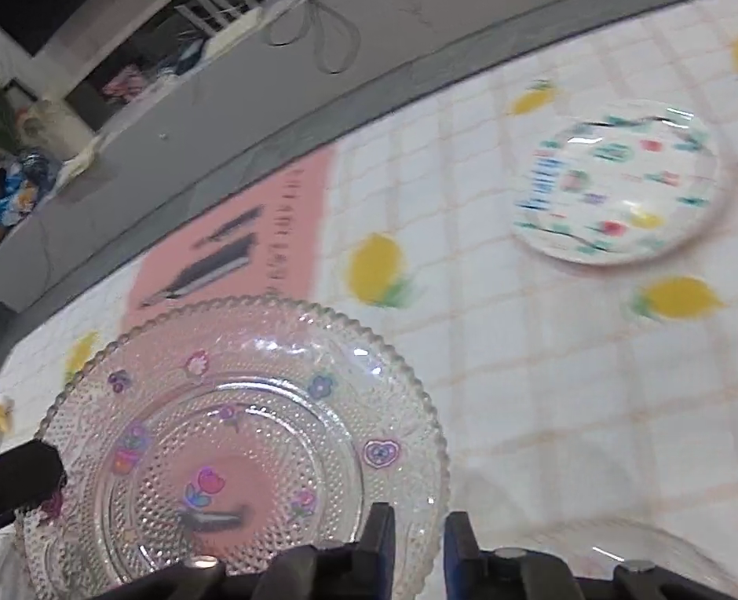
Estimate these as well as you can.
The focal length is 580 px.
**From the camera, how far is the surface at 307,112? Use a full sentence.**
The surface at 307,112 is at a depth of 1.57m.

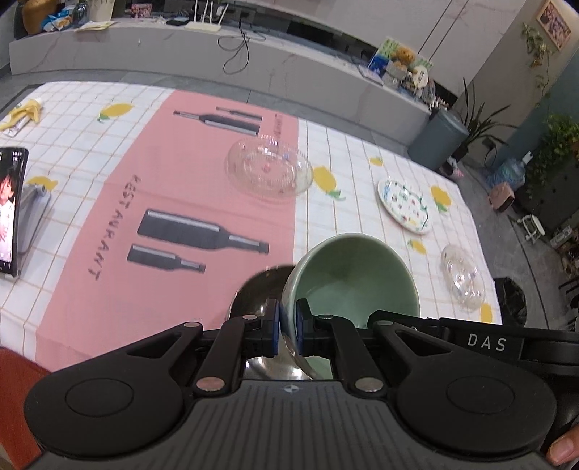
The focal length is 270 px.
**From the camera, how far is the surface at 276,170? Use a full sentence.**
The surface at 276,170 is at a depth of 0.44m.

